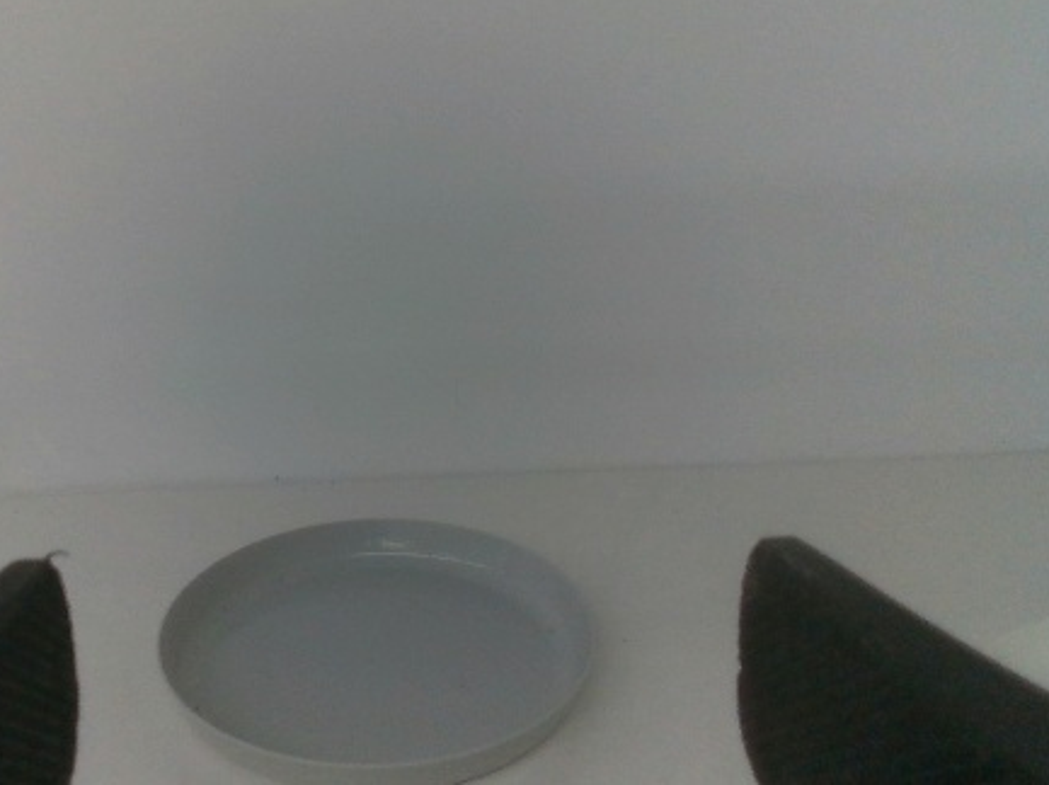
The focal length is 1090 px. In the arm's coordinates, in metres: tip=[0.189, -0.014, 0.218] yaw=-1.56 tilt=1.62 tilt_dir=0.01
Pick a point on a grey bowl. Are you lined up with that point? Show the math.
Grey bowl: pixel (379, 640)
Where the gripper would land if lowered straight down: below the image
Gap right in the image ~ -0.003 m
Gap up in the image ~ 0.313 m
Image right, in the arm's axes = (cos(yaw), sin(yaw)) = (cos(-1.56), sin(-1.56)) = (0.011, -1.000)
Image up, in the arm's axes = (-sin(yaw), cos(yaw)) = (1.000, 0.011)
Move = gap right * image right + gap up * image up = -0.003 * (0.011, -1.000) + 0.313 * (1.000, 0.011) = (0.313, 0.006) m
Goal = tip + move = (0.189, -0.014) + (0.313, 0.006) = (0.502, -0.008) m
Distance to move = sqrt(0.313**2 + 0.006**2) = 0.313 m
Lined up (within 0.02 m)? 0.313 >= 0.02, so no
